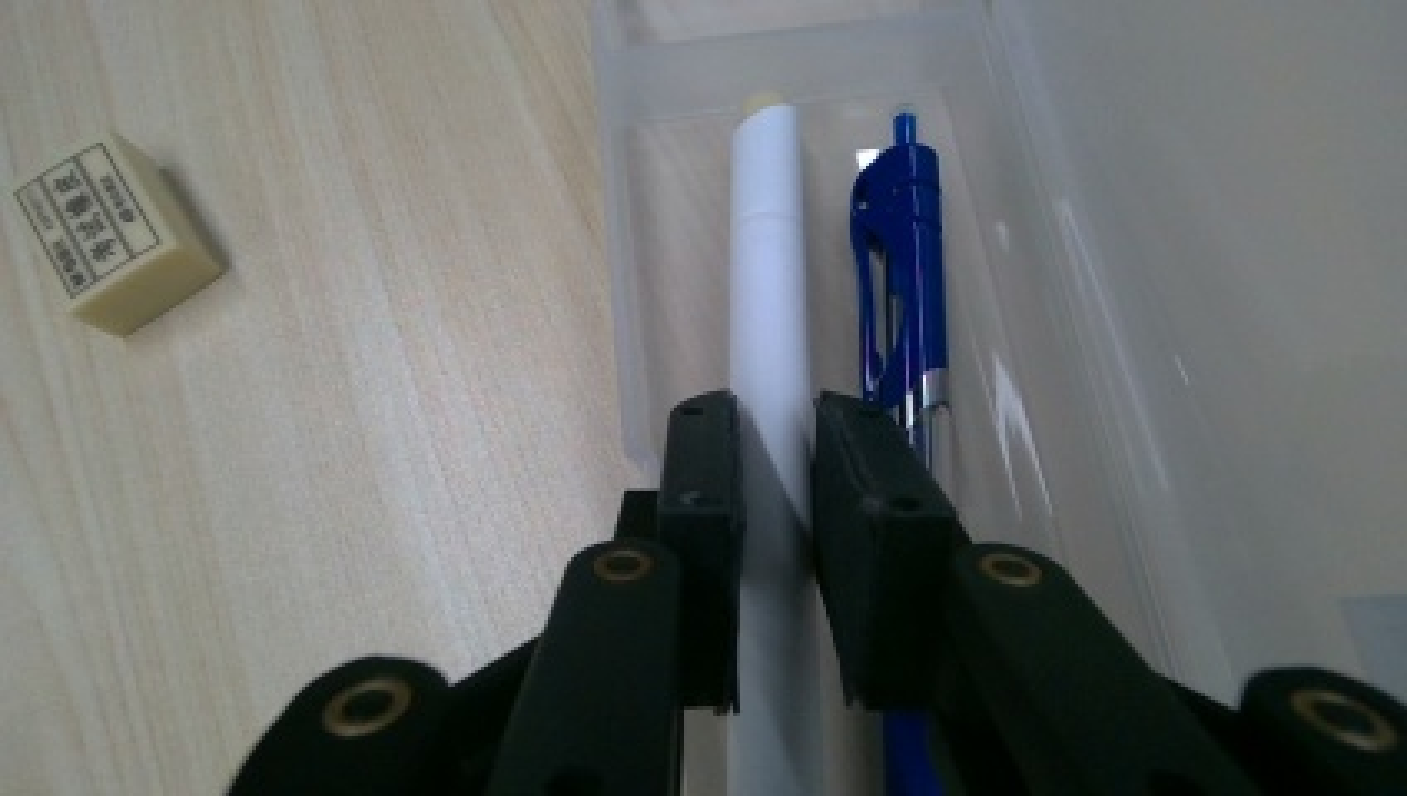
direct distance the white stick at (774,731)–the small beige eraser at (124,250) (centimeters): 13.7
distance from camera to the small beige eraser at (124,250) (centimeters): 12.8
sensor-to-white stick distance (centimeters): 7.6
